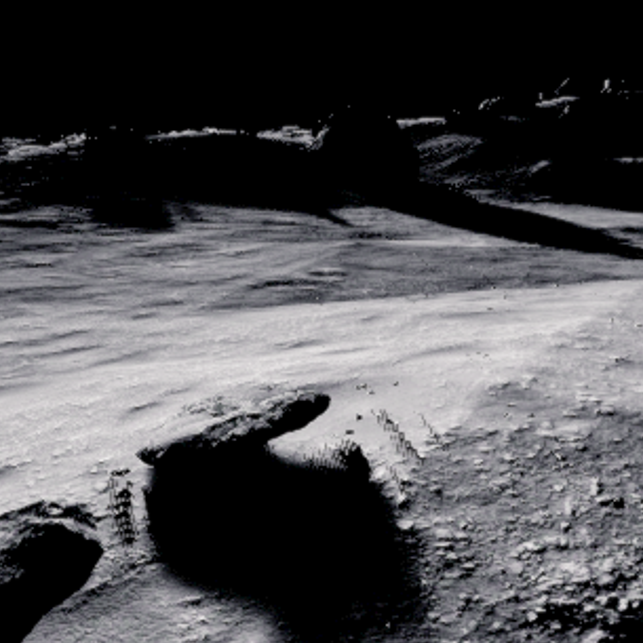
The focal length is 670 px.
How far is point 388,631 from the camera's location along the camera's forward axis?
7.92 feet

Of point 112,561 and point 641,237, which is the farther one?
point 641,237

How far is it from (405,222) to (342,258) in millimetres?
7990

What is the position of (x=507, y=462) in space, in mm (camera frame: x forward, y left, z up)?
(3551, -992, -763)

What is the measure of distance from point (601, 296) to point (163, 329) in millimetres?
6353

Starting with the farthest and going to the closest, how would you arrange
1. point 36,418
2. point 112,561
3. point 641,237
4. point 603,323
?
point 641,237 > point 603,323 > point 36,418 > point 112,561

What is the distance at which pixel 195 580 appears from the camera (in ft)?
9.25

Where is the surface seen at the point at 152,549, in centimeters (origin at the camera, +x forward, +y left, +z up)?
(314, 82, -111)

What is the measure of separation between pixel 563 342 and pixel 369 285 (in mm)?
6738

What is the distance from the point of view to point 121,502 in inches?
146

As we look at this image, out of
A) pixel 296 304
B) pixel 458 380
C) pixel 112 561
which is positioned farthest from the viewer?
pixel 296 304

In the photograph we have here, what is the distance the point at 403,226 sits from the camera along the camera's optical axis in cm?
2132

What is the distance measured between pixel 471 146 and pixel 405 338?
7792 centimetres

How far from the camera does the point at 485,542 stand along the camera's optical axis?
291 centimetres

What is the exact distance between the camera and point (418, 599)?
2.57 metres

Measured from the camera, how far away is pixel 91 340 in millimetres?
9659

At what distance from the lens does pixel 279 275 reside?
1337 cm

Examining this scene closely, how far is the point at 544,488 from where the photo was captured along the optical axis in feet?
10.9

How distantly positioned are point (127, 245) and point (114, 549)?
15.4m

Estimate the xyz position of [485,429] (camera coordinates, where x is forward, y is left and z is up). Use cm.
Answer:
(391, -96, -64)

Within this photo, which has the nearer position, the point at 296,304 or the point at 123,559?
the point at 123,559

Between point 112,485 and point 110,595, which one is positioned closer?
point 110,595

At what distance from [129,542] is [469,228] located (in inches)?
773
